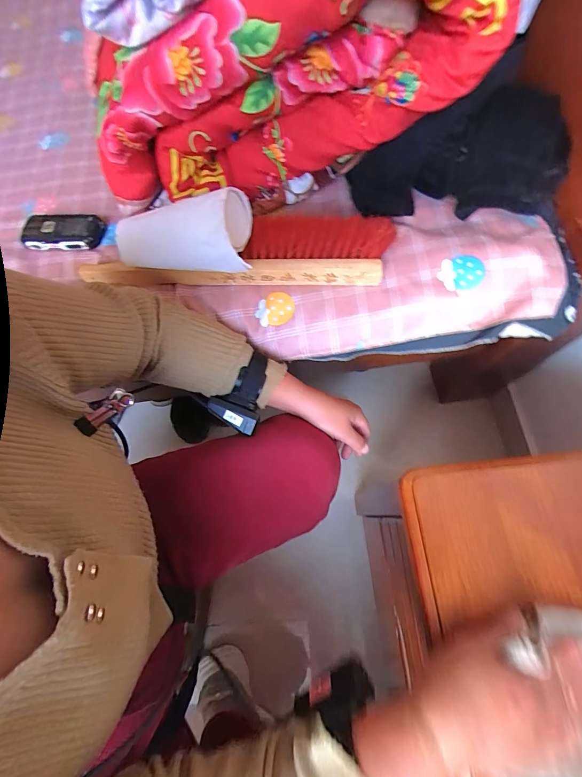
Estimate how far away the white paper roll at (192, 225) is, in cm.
40.6
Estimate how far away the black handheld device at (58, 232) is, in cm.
48.5
